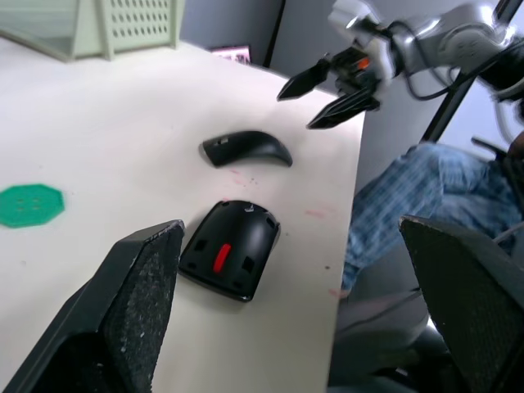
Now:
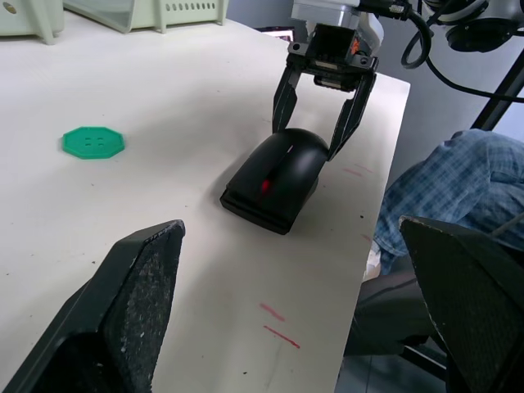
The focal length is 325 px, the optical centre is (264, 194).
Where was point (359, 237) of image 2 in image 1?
[325, 292]
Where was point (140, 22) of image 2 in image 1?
[84, 49]
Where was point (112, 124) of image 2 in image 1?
[50, 180]
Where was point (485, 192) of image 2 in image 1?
[438, 204]
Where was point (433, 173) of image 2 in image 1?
[391, 186]
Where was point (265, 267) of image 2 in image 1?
[228, 345]
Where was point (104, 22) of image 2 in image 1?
[43, 49]
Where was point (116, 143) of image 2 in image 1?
[55, 204]
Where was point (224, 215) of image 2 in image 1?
[182, 285]
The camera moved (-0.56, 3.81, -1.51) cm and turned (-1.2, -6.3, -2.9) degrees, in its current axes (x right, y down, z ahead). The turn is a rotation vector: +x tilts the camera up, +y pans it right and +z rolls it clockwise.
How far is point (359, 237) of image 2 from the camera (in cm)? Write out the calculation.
Same point in image 1: (325, 292)
Lens distortion: small
Corrected for the turn = (325, 292) rotated by (1.2, 6.3, 2.9) degrees = (357, 291)
Shift in y = 291 - 237 = 54 px
Pixels from centre = 291 - 194 = 97 px
Depth = (focal length · move down - pixels from centre · move ahead) / shift = (325 · 3.81 - 97 · (-1.51)) / 54 = (1238.25 - (-146.47)) / 54 = 1384.72 / 54 = 25.6 cm
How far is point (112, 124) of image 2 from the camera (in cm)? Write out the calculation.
Same point in image 1: (50, 180)
Lens distortion: small
Corrected for the turn = (50, 180) rotated by (1.2, 6.3, 2.9) degrees = (99, 165)
Shift in y = 165 - 124 = 41 px
Pixels from centre = 165 - 194 = -29 px
Depth = (focal length · move down - pixels from centre · move ahead) / shift = (325 · 3.81 - (-29) · (-1.51)) / 41 = (1238.25 - 43.79) / 41 = 1194.46 / 41 = 29.1 cm
